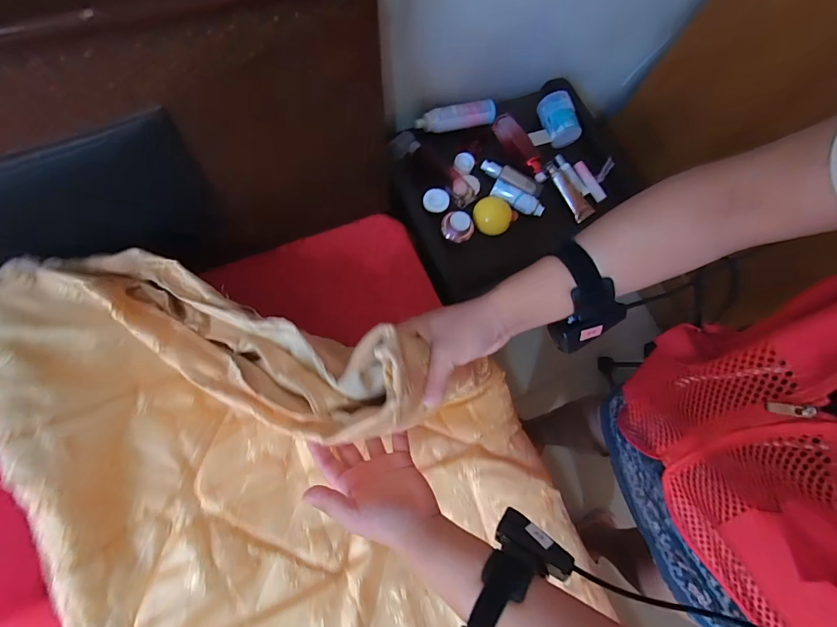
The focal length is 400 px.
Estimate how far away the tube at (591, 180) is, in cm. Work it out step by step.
Edges: (576, 162), (602, 200)
Actual span ≈ 9.2 cm
Span in the image = sqrt((602 - 576)^2 + (200 - 162)^2) = 46 px
Distance = focal length * actual span / span in the image = 400 * 9.2 / 46 = 80.0 cm
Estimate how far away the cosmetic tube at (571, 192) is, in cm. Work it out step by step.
Edges: (547, 165), (587, 218)
Actual span ≈ 13.0 cm
Span in the image = sqrt((587 - 547)^2 + (218 - 165)^2) = 66 px
Distance = focal length * actual span / span in the image = 400 * 13.0 / 66 = 78.8 cm
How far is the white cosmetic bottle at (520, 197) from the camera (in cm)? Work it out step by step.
Edges: (492, 186), (543, 212)
Actual span ≈ 10.6 cm
Span in the image = sqrt((543 - 492)^2 + (212 - 186)^2) = 57 px
Distance = focal length * actual span / span in the image = 400 * 10.6 / 57 = 74.4 cm
